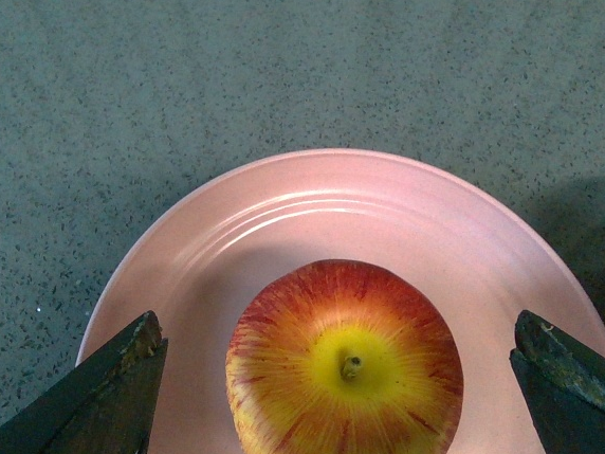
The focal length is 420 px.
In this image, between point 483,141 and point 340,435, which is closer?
point 340,435

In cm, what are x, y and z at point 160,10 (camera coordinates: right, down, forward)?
(-10.1, -15.4, 29.6)

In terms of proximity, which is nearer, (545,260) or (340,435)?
(340,435)

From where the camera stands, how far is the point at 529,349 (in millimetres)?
93

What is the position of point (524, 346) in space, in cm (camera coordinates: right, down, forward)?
(5.0, 2.7, 9.6)

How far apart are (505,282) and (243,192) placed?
119mm

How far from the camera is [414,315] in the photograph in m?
0.119

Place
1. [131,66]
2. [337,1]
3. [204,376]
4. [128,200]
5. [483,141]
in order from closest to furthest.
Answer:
1. [204,376]
2. [128,200]
3. [483,141]
4. [131,66]
5. [337,1]

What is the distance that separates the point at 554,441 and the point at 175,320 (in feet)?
0.443

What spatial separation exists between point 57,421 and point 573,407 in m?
0.092

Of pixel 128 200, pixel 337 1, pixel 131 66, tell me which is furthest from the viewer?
pixel 337 1

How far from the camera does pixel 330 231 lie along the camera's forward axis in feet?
0.652

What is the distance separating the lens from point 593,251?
0.207 m

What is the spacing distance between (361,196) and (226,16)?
0.181m

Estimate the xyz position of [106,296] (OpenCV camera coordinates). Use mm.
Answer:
(-73, 26, 155)

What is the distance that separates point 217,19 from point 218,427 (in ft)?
0.853

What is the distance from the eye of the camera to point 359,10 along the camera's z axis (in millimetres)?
304

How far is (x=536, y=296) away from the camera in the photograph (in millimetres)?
172

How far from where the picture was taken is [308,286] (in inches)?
4.85

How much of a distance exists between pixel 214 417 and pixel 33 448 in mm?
107

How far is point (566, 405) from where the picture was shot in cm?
8.3

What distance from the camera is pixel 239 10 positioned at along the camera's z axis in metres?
0.300
